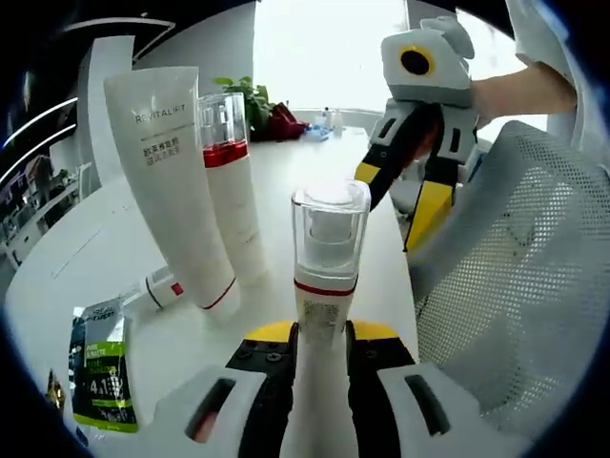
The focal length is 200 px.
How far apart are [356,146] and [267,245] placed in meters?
0.689

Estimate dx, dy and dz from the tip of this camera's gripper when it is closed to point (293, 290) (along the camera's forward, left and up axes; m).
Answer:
(0.059, 0.012, -0.008)

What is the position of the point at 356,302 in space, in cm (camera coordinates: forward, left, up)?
(17.0, -4.3, -6.7)

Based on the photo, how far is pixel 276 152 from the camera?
2.170ft

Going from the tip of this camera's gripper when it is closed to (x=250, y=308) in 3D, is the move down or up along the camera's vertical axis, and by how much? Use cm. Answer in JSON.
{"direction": "down", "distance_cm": 2.1}

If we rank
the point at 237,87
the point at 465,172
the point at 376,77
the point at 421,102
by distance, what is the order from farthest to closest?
the point at 376,77
the point at 237,87
the point at 421,102
the point at 465,172

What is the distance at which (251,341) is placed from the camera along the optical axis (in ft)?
0.274

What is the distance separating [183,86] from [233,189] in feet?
0.258

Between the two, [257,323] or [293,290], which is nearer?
[257,323]

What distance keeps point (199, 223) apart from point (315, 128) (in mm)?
882

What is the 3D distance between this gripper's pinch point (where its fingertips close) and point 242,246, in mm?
69

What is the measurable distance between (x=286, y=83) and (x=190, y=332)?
2.467 meters

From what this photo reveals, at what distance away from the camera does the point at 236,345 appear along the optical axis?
13.3 cm

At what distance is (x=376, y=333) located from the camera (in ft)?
0.279

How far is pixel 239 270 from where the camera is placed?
16.3 cm

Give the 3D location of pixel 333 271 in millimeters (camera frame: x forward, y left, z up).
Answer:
(71, -9, -15)

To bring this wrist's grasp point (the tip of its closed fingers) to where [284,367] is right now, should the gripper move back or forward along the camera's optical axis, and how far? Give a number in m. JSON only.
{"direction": "back", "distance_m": 0.058}

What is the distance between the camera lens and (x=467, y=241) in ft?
0.506

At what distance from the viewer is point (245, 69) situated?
1763mm

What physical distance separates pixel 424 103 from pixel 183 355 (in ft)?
0.971

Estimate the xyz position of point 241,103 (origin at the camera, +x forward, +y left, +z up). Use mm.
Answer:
(117, 48, 88)

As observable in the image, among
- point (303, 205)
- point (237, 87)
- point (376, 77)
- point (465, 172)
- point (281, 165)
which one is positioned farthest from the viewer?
point (376, 77)

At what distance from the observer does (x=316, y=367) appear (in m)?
0.121

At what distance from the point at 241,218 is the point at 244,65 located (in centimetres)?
261.0

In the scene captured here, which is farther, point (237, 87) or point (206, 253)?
point (237, 87)

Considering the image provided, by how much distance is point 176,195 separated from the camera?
8.9 centimetres

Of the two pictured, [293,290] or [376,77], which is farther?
[376,77]
